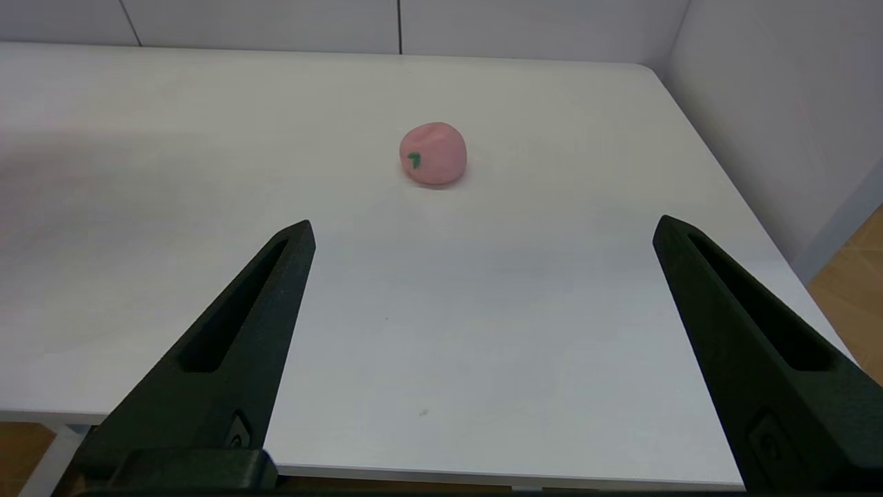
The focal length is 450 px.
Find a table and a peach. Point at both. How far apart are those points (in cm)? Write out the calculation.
Table: pixel (207, 208), depth ≈ 39.8 cm
Peach: pixel (432, 153), depth ≈ 40.8 cm
Gap across the image ≈ 20.8 cm
Depth gap = 40.8 - 39.8 = 1.0 cm
Distance = √(gap across the image² + depth gap²) = √(20.8² + 1.0²) = 20.8 cm
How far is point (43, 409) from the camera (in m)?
0.258
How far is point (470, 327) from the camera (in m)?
0.305
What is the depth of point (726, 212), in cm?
40.2
